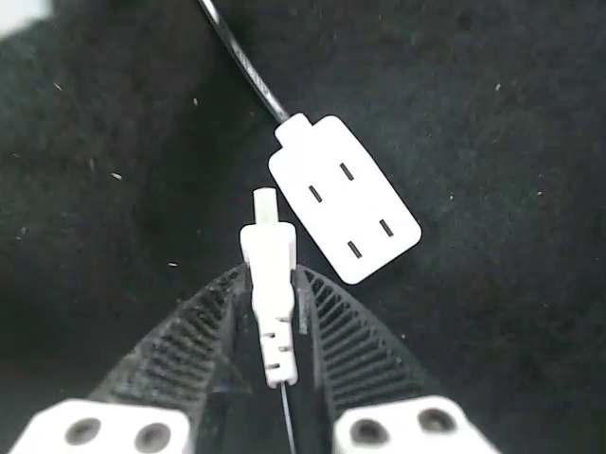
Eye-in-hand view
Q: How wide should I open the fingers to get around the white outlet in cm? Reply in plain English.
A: roughly 3.2 cm
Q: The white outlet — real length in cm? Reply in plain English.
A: About 5.9 cm.
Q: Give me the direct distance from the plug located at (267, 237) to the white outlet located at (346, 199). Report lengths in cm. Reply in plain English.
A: Around 3.2 cm.
